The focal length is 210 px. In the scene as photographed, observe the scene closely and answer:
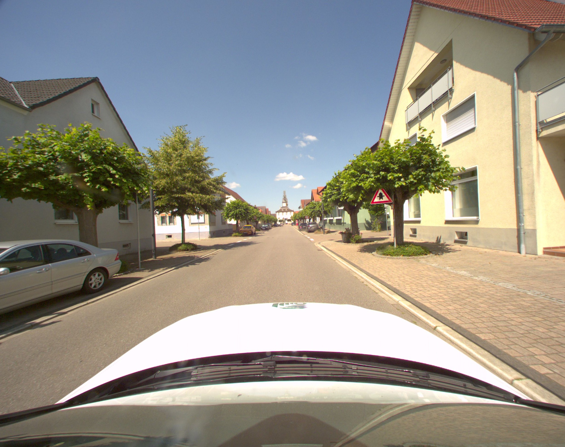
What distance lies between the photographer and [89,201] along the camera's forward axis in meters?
6.81

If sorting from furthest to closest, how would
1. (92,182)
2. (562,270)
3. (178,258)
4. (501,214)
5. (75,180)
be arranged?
(178,258), (501,214), (92,182), (75,180), (562,270)

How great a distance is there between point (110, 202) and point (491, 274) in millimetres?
12223

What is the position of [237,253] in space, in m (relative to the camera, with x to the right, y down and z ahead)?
(-2.65, 1.70, 11.53)

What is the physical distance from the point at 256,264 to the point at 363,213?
22789mm

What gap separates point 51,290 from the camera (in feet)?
14.4

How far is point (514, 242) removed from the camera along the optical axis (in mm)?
7224

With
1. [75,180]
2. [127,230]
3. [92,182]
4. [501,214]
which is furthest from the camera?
[127,230]

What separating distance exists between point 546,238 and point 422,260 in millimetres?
3571

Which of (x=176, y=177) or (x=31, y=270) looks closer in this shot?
(x=31, y=270)

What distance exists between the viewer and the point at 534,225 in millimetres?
6654

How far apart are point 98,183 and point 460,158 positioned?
14.2m

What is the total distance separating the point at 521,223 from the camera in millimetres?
6877

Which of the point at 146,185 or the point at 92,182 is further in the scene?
the point at 146,185

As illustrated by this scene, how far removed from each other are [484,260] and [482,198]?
3.16 meters

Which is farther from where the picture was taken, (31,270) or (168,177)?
(168,177)

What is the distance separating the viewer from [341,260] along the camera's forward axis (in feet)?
27.2

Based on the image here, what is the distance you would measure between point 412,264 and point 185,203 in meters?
12.8

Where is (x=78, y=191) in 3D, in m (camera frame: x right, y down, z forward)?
(-6.81, -1.00, 6.91)

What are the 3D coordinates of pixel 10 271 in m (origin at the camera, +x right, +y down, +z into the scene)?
(-4.79, 0.83, 3.66)

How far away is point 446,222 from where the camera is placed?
10.2 meters

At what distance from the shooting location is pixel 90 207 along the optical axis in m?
7.34

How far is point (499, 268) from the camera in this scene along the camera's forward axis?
18.2ft
